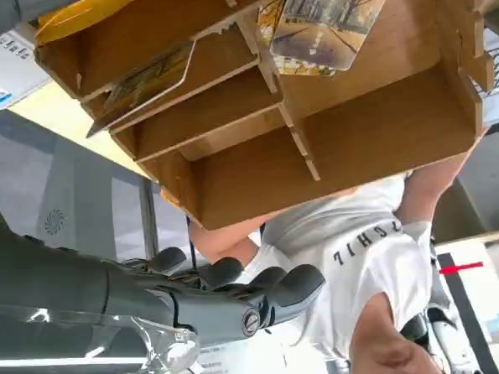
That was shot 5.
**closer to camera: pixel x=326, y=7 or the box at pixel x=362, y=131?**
pixel x=326, y=7

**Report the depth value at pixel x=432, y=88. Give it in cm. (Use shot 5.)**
24.5

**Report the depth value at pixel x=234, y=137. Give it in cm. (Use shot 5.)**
28.1

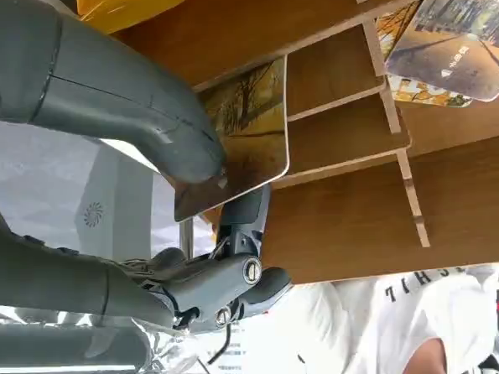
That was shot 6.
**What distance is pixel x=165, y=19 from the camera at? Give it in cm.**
14.9

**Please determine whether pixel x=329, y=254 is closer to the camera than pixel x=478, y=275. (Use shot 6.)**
yep

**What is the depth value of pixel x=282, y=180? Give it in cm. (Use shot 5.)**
26.5

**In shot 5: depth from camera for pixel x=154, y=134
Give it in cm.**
22.8

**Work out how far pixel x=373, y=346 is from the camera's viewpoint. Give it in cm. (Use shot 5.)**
73.3

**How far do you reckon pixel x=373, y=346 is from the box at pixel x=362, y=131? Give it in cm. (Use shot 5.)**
61.8

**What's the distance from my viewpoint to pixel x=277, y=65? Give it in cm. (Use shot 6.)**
11.9

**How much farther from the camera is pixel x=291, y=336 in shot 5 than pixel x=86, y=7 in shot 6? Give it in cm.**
65.9

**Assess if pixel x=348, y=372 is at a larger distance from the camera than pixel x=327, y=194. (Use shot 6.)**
yep

